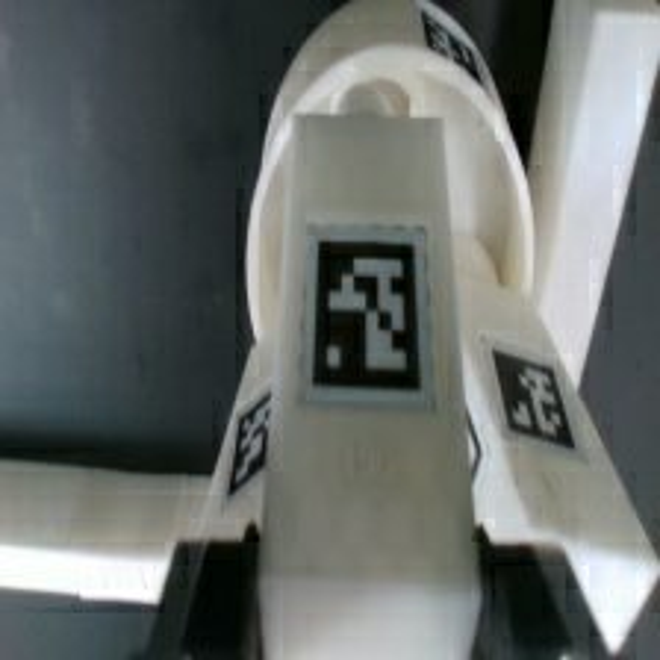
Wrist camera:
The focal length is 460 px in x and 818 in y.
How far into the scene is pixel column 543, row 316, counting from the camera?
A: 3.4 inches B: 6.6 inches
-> B
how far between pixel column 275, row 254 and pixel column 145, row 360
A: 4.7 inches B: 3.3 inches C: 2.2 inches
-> B
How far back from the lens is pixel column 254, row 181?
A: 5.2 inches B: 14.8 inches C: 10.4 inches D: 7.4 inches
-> D
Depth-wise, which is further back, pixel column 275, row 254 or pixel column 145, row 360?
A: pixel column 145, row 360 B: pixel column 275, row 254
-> A
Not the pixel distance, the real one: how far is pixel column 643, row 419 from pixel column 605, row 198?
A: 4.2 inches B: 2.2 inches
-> A
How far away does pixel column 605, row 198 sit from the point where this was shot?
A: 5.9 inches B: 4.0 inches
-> A
